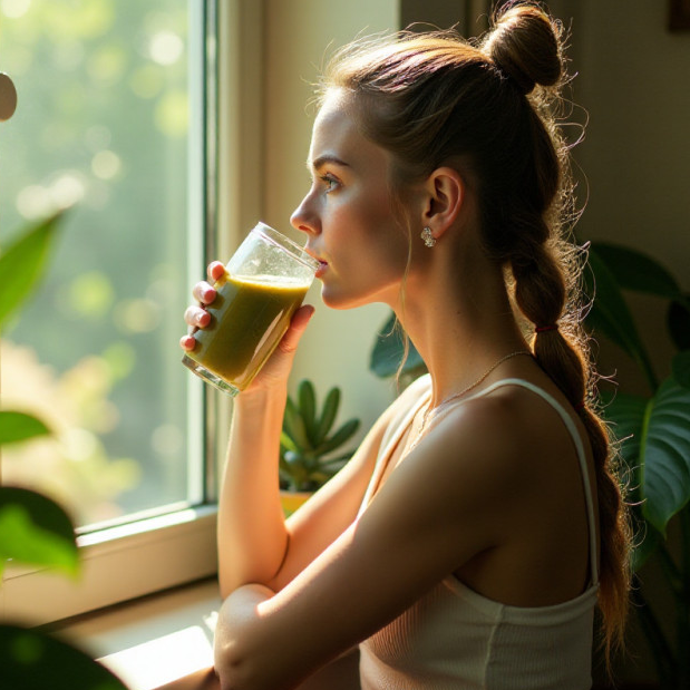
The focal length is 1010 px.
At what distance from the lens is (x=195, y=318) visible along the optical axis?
130 centimetres

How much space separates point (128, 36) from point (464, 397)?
2.72ft

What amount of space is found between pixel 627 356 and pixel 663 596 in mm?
541

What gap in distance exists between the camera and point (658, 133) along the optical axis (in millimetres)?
2249

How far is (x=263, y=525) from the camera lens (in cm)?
145

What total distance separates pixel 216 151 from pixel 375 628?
102cm

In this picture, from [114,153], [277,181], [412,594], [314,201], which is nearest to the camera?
[412,594]

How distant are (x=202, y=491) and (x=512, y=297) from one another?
75 centimetres

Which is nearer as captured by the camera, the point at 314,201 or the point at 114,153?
the point at 314,201

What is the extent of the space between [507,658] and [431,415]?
31 cm

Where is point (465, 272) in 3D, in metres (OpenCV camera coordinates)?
(0.15, -0.09, 1.27)

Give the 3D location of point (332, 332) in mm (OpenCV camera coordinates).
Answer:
(-23, -22, 1868)

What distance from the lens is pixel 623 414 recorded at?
1641mm

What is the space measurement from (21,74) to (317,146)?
45 centimetres

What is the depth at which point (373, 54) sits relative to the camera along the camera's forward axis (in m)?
1.32

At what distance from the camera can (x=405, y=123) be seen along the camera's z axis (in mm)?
1235

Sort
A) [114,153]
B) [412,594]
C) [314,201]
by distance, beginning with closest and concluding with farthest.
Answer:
1. [412,594]
2. [314,201]
3. [114,153]

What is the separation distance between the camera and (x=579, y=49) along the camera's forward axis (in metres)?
2.32

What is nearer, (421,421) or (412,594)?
(412,594)

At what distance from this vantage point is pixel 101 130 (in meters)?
1.57

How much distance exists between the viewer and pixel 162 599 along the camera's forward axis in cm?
167

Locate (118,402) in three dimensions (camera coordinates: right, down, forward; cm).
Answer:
(-37, 10, 165)

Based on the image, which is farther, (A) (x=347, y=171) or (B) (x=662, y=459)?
(B) (x=662, y=459)
